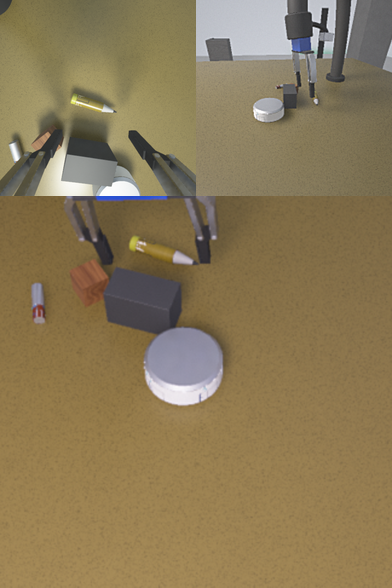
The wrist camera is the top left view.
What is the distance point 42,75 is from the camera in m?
0.169

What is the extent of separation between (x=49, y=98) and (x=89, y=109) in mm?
78

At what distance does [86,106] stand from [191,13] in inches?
11.22

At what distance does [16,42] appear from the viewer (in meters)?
0.154

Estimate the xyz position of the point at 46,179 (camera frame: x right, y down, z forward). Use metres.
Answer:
(-0.102, 0.158, 0.186)

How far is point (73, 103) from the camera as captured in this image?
17.0 centimetres

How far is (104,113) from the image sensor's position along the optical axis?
0.656 feet

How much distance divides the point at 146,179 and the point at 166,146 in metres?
0.083

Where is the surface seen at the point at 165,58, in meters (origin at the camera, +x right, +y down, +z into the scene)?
(0.135, -0.081, 0.217)

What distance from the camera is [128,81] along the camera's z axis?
205 mm

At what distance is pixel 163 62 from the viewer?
0.217 meters

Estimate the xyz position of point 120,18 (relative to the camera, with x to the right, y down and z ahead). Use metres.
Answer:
(0.042, -0.152, 0.190)

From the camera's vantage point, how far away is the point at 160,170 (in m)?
0.097

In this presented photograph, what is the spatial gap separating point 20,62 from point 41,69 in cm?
3.8

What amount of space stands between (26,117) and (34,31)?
0.508ft

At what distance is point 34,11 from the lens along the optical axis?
0.157 meters

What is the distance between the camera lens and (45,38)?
16.4 centimetres
